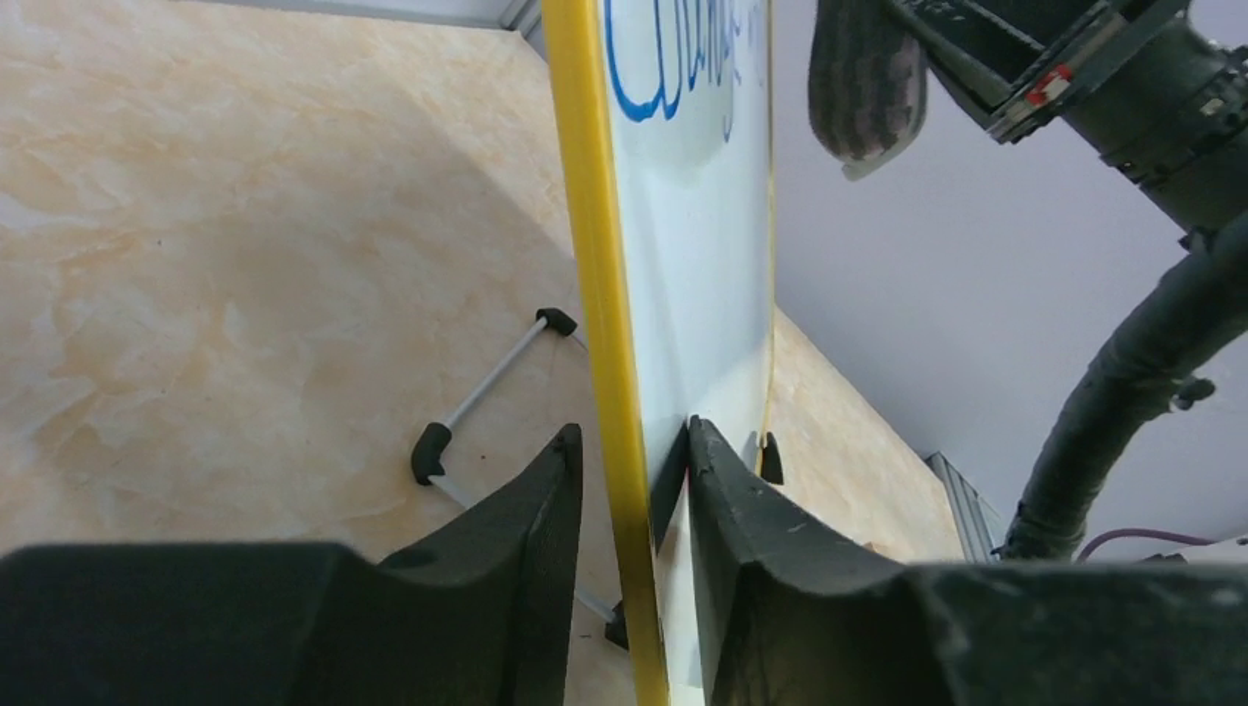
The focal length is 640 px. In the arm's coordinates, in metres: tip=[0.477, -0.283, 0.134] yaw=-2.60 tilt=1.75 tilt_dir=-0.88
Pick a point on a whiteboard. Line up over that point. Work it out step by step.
Whiteboard: pixel (686, 47)
Where the gripper would land: (634, 435)
Error right in the picture ≈ -0.041 m (measured parallel to the ground, though from here the point appears right of the landing spot)
Error up in the picture ≈ 0.028 m
Picture right, in the arm's axes = (cos(yaw), sin(yaw)) = (cos(-2.60), sin(-2.60)) = (-0.857, -0.516)
Picture up, in the arm's axes = (-sin(yaw), cos(yaw)) = (0.516, -0.857)
Move = error right * picture right + error up * picture up = -0.041 * (-0.857, -0.516) + 0.028 * (0.516, -0.857) = (0.050, -0.003) m
New position = tip + move = (0.477, -0.283) + (0.050, -0.003) = (0.527, -0.286) m
Length of the move = sqrt(0.050^2 + (-0.003)^2) = 0.050 m
Lined up already (within 0.02 m)? 0.050 >= 0.02, so no
